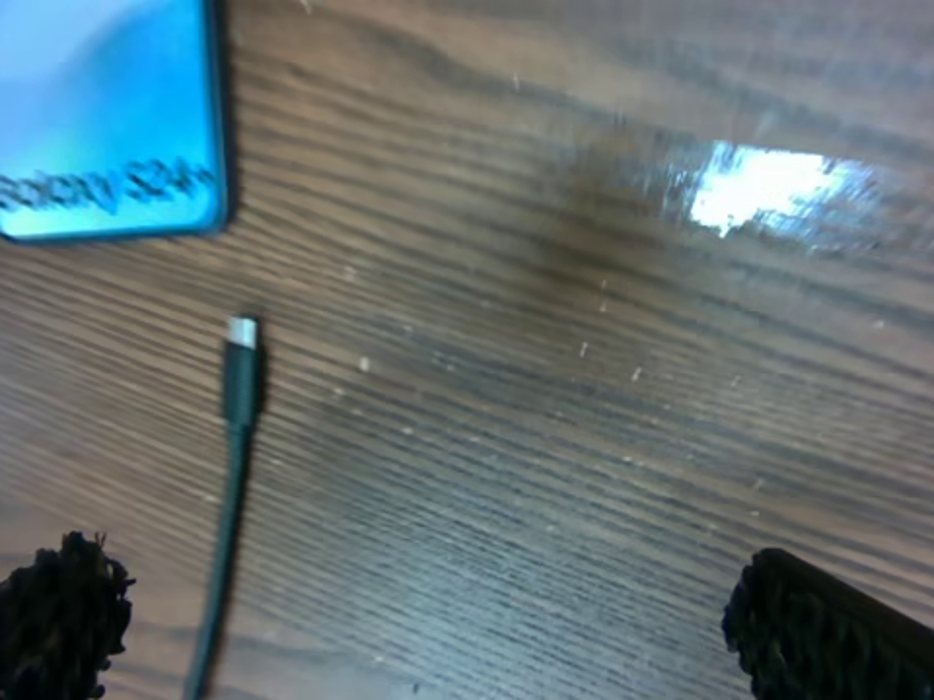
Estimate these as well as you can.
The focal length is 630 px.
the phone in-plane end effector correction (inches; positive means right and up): [-3.5, +2.7]
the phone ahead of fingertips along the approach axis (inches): 3.9
